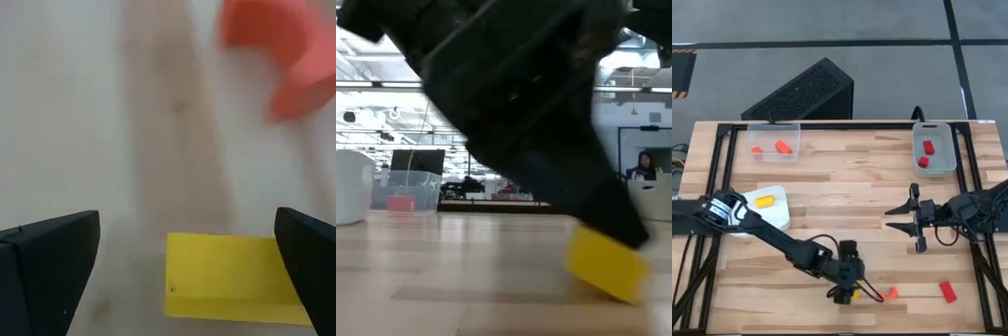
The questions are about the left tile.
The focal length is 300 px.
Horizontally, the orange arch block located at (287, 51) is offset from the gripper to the right.
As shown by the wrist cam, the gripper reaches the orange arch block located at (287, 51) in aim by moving up.
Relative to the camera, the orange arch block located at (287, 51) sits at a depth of 0.127 metres.
